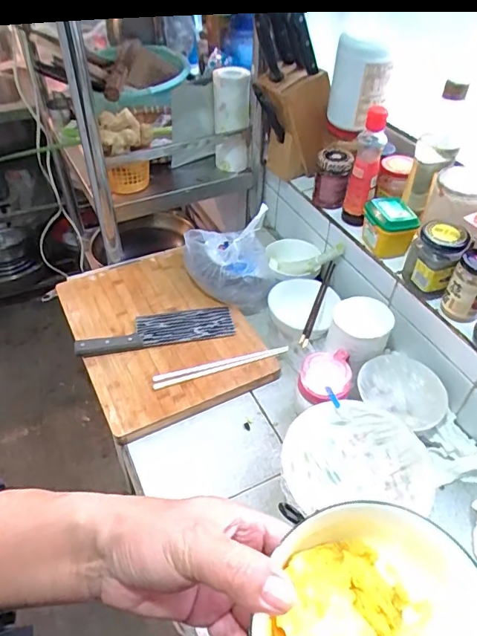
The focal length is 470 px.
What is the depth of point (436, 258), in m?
0.69
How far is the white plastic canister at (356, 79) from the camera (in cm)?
80.7
